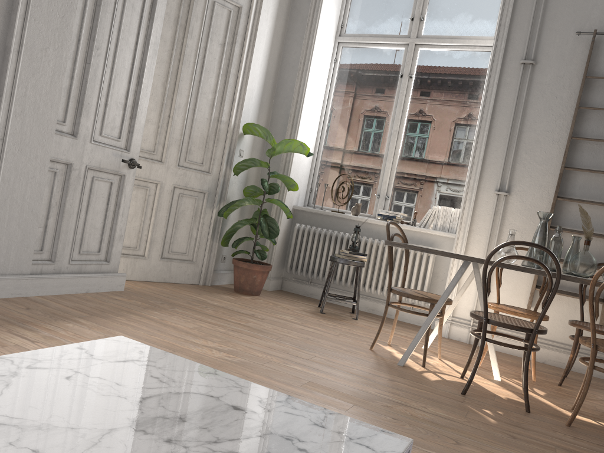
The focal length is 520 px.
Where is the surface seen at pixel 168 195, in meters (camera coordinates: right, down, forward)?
(-1.20, -0.32, 4.71)

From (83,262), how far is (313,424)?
3.10m

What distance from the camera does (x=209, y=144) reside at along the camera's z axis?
4924mm

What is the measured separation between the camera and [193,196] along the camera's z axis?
488cm

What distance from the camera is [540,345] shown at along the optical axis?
441cm

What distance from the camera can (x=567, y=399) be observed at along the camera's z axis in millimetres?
3332

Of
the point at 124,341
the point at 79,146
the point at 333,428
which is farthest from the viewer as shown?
the point at 79,146

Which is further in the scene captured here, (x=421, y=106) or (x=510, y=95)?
(x=421, y=106)

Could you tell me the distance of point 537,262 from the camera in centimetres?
284

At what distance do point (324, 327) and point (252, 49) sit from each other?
2.76 m

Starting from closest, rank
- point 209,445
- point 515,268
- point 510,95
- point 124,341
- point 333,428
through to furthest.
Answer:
point 209,445
point 333,428
point 124,341
point 515,268
point 510,95

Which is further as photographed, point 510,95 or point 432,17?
point 432,17

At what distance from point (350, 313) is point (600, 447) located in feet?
8.94

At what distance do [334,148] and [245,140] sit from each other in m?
1.09

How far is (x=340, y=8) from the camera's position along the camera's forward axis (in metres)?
5.87

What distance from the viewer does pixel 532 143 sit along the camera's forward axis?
4527mm

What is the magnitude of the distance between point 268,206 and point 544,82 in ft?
9.38

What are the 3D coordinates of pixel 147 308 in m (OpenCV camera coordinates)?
(-1.07, 0.54, 3.63)

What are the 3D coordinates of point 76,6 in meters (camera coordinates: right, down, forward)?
(-1.43, -1.42, 3.31)

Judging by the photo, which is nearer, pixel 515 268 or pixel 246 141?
pixel 515 268

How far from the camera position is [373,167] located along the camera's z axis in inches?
223

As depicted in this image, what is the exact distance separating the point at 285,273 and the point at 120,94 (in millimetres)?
2698

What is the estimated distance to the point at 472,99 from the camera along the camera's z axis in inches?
207
